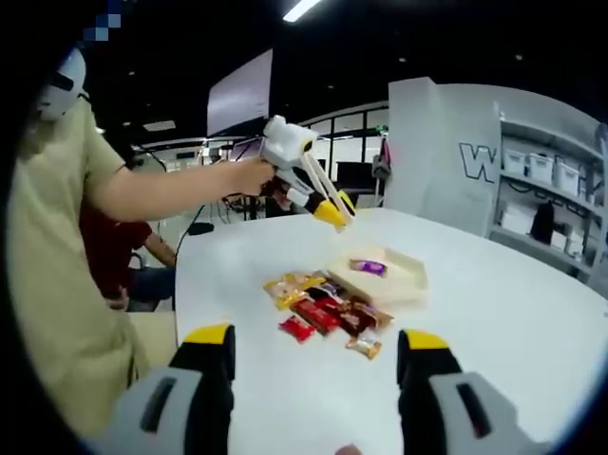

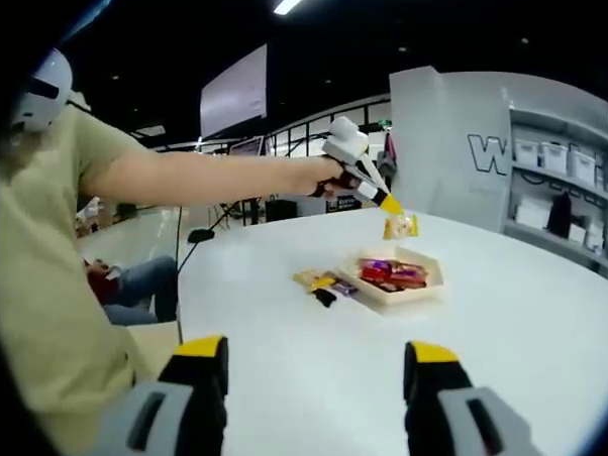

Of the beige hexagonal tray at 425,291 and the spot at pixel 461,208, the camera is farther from the spot at pixel 461,208.
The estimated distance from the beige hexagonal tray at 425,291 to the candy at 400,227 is 13 cm.
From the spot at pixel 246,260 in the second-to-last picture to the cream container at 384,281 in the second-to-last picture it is 31 cm.
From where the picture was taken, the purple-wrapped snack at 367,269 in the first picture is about 41 cm away.
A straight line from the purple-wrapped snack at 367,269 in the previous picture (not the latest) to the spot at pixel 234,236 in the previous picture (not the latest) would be 42 cm long.
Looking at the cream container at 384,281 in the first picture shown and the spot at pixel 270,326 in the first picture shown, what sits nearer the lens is the spot at pixel 270,326 in the first picture shown.
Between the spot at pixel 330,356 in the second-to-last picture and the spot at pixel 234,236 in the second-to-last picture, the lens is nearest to the spot at pixel 330,356 in the second-to-last picture.
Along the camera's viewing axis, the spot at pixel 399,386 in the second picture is 16 cm out.
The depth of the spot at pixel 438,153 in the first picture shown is 204 cm.
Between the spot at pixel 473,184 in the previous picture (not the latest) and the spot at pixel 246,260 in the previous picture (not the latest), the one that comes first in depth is the spot at pixel 246,260 in the previous picture (not the latest).
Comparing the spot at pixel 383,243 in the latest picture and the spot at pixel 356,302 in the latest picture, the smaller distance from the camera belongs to the spot at pixel 356,302 in the latest picture.
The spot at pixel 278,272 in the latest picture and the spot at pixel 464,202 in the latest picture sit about 240 cm from each other.
